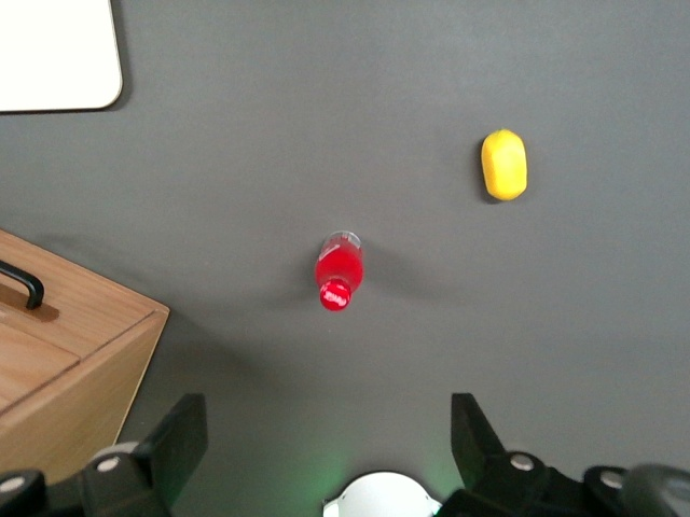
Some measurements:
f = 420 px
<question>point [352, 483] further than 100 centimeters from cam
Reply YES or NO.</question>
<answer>NO</answer>
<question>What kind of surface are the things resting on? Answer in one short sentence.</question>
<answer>They are on a plain grey surface.</answer>
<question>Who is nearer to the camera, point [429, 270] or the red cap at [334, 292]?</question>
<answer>red cap at [334, 292]</answer>
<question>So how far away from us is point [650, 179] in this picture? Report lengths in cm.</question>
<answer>52.1</answer>
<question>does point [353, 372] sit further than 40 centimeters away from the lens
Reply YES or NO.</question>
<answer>YES</answer>
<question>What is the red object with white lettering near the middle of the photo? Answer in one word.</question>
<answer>Bottle</answer>
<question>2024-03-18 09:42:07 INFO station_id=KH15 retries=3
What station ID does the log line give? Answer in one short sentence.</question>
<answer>The station ID is KH15.</answer>
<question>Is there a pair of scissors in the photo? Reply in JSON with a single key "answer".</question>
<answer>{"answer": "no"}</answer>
